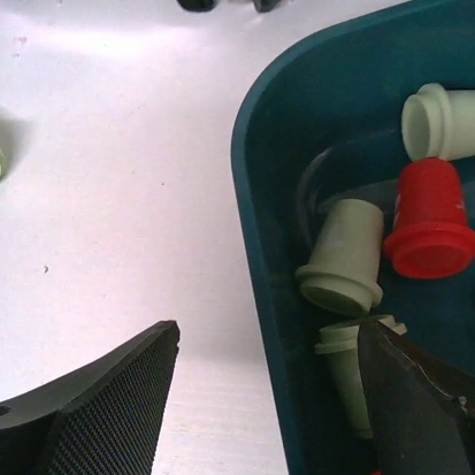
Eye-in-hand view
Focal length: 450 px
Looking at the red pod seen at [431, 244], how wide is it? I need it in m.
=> It measures about 0.031 m.
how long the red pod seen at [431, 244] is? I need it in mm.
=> 49 mm, roughly.
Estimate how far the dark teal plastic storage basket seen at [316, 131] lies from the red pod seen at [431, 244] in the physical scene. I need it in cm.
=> Close to 7.6 cm.
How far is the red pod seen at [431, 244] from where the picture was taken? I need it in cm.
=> It's 17.2 cm away.
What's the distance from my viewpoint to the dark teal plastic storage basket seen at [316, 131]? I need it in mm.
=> I'd estimate 207 mm.
